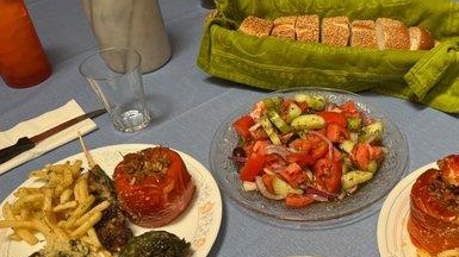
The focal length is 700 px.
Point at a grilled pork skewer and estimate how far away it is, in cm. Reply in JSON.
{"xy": [111, 214], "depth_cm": 77.9}
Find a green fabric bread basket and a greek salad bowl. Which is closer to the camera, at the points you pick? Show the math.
Green fabric bread basket: at (334, 61), depth ≈ 92.2 cm
Greek salad bowl: at (315, 180), depth ≈ 81.5 cm
Depths: 81.5 < 92.2
Closer to the camera: greek salad bowl
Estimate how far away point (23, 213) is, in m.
0.78
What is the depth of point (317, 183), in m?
0.81
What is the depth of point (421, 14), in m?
0.99
